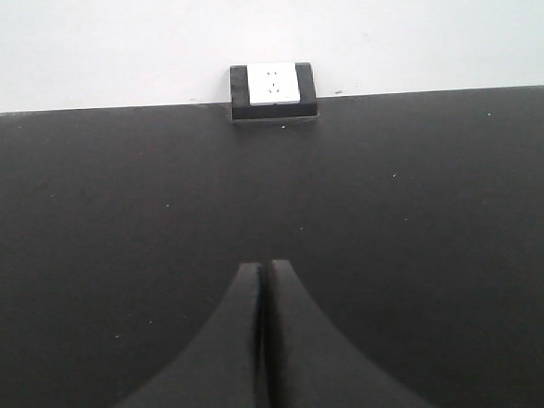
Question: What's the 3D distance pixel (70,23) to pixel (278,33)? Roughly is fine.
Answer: 34 centimetres

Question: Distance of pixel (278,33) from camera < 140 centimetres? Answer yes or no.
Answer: yes

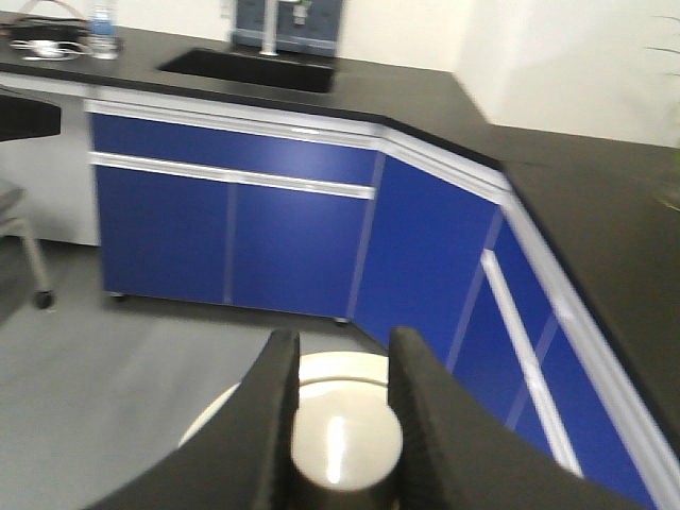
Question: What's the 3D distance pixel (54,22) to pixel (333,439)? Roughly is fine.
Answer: 185 centimetres

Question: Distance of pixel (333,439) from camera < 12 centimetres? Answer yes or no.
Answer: yes

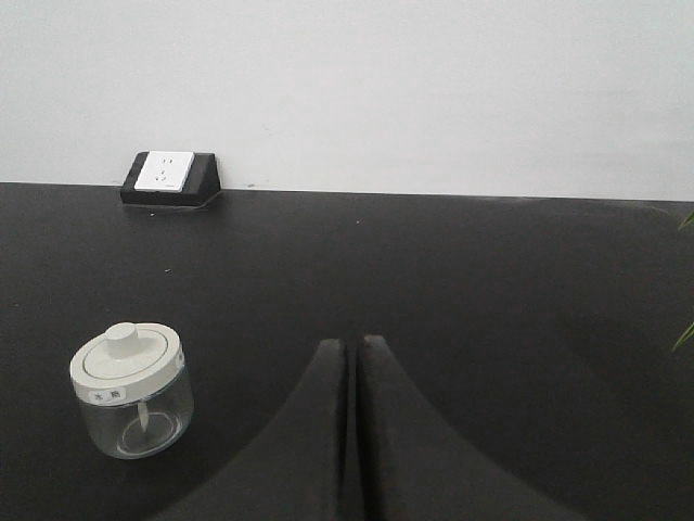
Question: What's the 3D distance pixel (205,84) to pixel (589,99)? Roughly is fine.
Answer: 61 centimetres

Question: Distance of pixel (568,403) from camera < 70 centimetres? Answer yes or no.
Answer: yes

